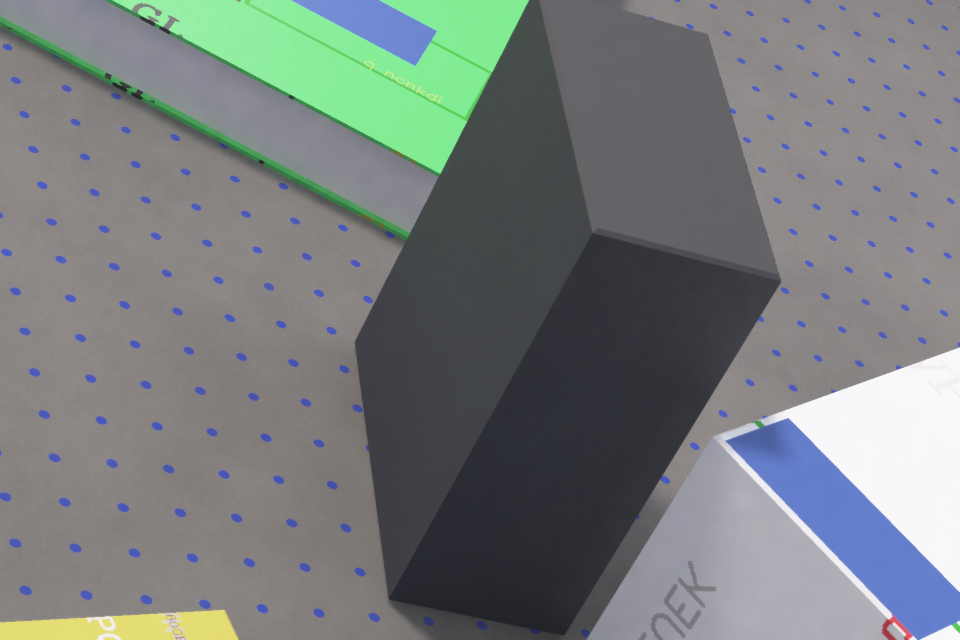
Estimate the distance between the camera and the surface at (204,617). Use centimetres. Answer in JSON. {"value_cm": 46.5}
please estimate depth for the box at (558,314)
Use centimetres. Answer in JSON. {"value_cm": 54.6}
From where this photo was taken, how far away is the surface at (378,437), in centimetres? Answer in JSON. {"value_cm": 61.8}
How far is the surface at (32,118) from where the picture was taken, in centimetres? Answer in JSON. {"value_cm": 66.2}
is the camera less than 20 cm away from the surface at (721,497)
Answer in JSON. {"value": false}
